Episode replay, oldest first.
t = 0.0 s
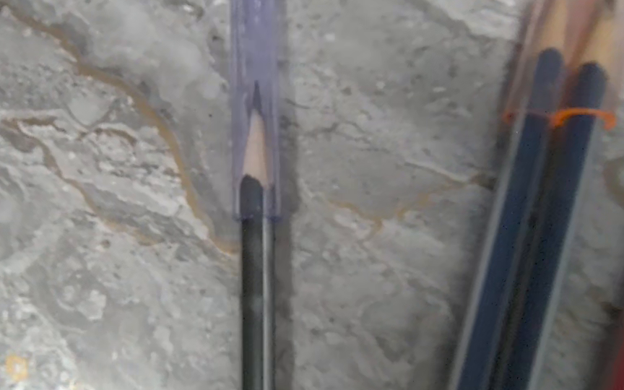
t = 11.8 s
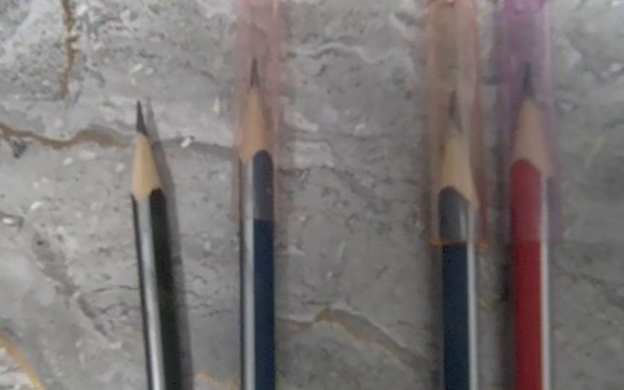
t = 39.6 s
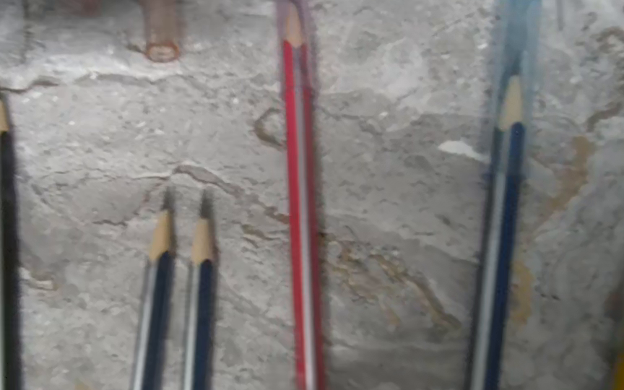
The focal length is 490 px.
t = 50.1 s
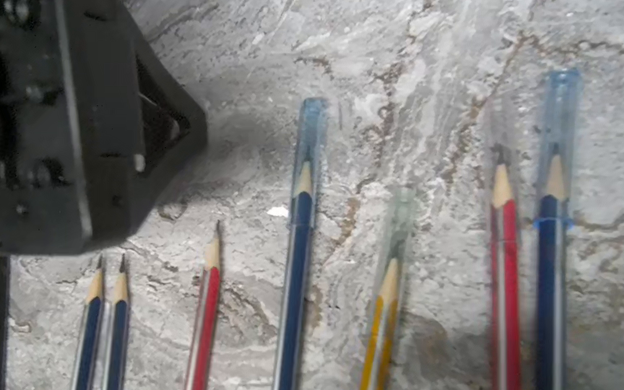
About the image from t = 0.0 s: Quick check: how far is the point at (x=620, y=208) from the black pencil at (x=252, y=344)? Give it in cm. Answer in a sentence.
That's roughly 8.1 cm.
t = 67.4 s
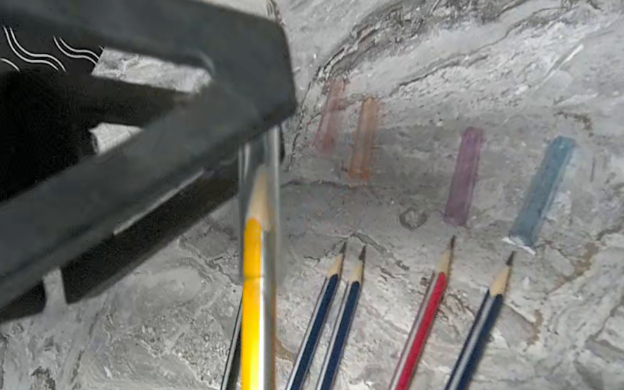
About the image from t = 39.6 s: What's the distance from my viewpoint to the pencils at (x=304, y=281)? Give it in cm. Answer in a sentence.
The depth is 12.7 cm.
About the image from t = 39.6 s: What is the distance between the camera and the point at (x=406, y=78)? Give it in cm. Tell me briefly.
About 13.9 cm.
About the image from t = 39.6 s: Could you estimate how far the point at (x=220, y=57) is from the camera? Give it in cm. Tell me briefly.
Close to 15.2 cm.
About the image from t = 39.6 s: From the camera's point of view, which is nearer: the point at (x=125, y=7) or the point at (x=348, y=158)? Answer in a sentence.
I'd say the point at (x=348, y=158).
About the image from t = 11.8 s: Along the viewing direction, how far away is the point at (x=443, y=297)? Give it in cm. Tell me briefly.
Roughly 9.5 cm from the viewpoint.
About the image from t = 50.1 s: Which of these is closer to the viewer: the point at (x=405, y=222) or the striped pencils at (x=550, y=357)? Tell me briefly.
Closer: the striped pencils at (x=550, y=357)
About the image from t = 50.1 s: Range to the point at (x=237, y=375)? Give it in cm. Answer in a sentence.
It's about 16.5 cm away.
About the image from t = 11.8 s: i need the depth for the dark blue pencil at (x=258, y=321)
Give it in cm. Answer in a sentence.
It's 9.2 cm away.
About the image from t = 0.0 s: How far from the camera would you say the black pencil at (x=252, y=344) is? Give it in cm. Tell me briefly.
9.7 cm from the camera.
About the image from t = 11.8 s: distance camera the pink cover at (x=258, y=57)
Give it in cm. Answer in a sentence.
It's about 10.5 cm away.
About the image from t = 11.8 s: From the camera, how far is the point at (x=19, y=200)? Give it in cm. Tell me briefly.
10.0 cm, roughly.
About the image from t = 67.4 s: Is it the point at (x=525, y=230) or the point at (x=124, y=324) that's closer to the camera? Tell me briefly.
Going with the point at (x=525, y=230).
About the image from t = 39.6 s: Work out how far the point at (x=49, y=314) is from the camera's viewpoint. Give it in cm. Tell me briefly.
Roughly 14.2 cm from the viewpoint.
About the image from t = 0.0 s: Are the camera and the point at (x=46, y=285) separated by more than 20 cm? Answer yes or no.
No.
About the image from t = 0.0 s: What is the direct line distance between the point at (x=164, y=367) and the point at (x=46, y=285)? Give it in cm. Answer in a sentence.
I get 3.0 cm.
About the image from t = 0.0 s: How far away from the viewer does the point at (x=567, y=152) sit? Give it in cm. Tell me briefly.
Roughly 10.6 cm.
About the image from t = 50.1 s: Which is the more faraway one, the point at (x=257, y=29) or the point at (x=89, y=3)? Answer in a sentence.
The point at (x=257, y=29) lies farther out.
